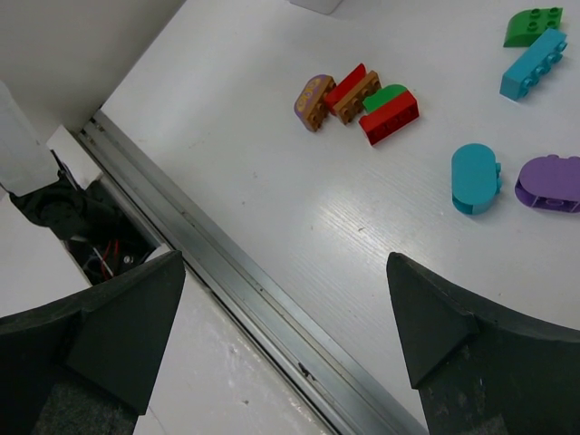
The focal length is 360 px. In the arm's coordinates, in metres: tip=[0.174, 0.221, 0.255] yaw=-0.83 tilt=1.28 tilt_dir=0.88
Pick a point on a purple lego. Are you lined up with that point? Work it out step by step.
Purple lego: at (548, 181)
Going straight down, the gripper lands at: (391, 315)
Gap right in the picture ≈ 0.152 m
Gap up in the picture ≈ 0.104 m
Picture right, in the arm's axes = (cos(yaw), sin(yaw)) = (cos(-0.83), sin(-0.83)) = (0.675, -0.738)
Picture up, in the arm's axes = (-sin(yaw), cos(yaw)) = (0.738, 0.675)
Move = gap right * picture right + gap up * picture up = 0.152 * (0.675, -0.738) + 0.104 * (0.738, 0.675) = (0.179, -0.042) m
Goal = tip + move = (0.174, 0.221) + (0.179, -0.042) = (0.353, 0.179) m
Length of the move = sqrt(0.179^2 + (-0.042)^2) = 0.184 m
Lined up (within 0.02 m)? 0.184 >= 0.02, so no
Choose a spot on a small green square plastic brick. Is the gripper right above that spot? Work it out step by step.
Small green square plastic brick: at (530, 23)
Going straight down, the gripper lands at: (391, 315)
Gap right in the picture ≈ 0.176 m
Gap up in the picture ≈ 0.285 m
Picture right, in the arm's axes = (cos(yaw), sin(yaw)) = (cos(-0.83), sin(-0.83)) = (0.675, -0.738)
Picture up, in the arm's axes = (-sin(yaw), cos(yaw)) = (0.738, 0.675)
Move = gap right * picture right + gap up * picture up = 0.176 * (0.675, -0.738) + 0.285 * (0.738, 0.675) = (0.329, 0.062) m
Goal = tip + move = (0.174, 0.221) + (0.329, 0.062) = (0.503, 0.283) m
Length of the move = sqrt(0.329^2 + 0.062^2) = 0.335 m
Lined up (within 0.02 m)? 0.335 >= 0.02, so no
